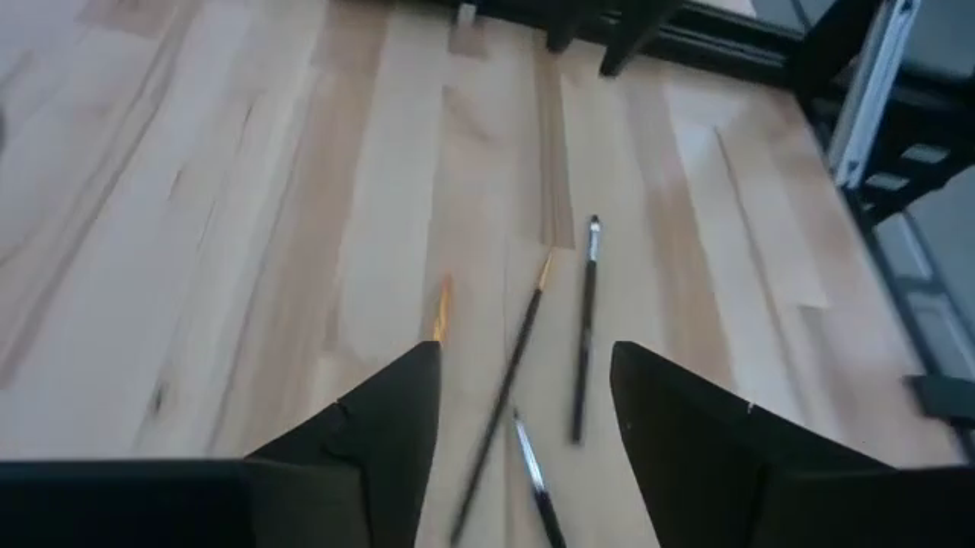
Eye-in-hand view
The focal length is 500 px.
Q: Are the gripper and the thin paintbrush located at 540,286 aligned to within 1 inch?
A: No.
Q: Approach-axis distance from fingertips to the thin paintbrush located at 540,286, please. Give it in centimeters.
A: Looks like 15.7 centimeters.
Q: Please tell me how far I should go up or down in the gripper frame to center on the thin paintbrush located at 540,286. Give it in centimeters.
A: The gripper should go 4.1 centimeters down.
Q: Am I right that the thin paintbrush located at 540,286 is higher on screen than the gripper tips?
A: Yes.
